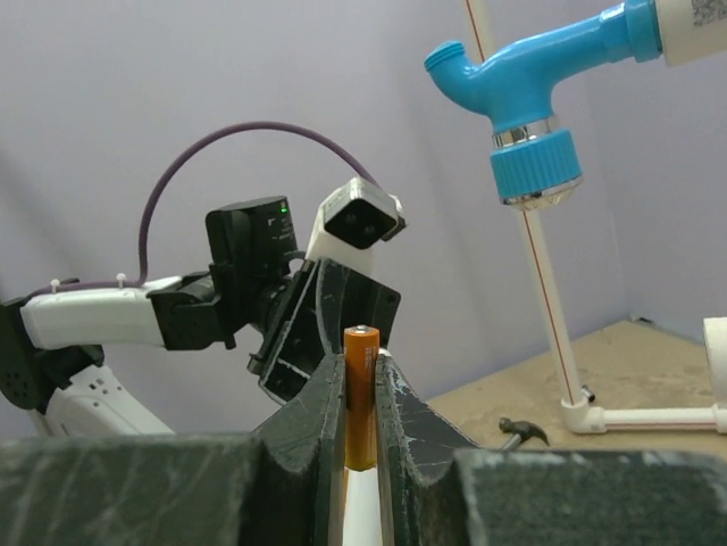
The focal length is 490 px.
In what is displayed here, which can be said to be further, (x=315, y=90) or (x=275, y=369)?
(x=315, y=90)

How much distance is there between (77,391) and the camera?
544 mm

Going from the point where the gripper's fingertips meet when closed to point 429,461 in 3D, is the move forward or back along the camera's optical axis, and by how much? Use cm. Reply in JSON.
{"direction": "back", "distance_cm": 11.5}

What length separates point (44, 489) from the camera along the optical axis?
3.2 centimetres

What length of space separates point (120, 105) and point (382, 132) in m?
0.40

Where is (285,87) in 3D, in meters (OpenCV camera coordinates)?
(-0.123, -0.293, 0.783)

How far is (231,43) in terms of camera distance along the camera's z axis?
2.487 feet

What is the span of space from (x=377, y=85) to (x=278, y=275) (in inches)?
20.15

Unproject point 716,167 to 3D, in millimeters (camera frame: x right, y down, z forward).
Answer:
(492, -146, 676)

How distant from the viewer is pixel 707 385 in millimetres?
676

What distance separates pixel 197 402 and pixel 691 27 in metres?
0.83

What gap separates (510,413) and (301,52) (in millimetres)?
652

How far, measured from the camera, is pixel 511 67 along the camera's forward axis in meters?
0.21

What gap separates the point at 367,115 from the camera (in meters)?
0.81

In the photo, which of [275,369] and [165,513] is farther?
[275,369]

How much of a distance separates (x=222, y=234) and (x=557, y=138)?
28.7 centimetres

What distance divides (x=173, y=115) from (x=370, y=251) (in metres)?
0.53

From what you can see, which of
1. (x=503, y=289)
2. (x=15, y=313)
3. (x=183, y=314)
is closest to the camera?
(x=183, y=314)

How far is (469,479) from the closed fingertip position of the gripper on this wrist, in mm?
117

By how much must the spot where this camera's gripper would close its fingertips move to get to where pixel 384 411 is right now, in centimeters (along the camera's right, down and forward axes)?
(0.4, -0.1, -4.9)

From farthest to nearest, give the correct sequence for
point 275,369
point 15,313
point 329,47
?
point 329,47 → point 15,313 → point 275,369

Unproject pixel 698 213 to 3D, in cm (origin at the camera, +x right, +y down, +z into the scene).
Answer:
(50.4, -9.0, 73.1)

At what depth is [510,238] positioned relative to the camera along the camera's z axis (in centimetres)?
89.8

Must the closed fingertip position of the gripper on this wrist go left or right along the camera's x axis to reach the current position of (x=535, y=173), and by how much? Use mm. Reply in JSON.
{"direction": "right", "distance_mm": 75}

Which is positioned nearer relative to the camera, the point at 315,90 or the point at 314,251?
the point at 314,251

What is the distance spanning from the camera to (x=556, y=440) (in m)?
0.66

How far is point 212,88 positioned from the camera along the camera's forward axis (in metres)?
0.76
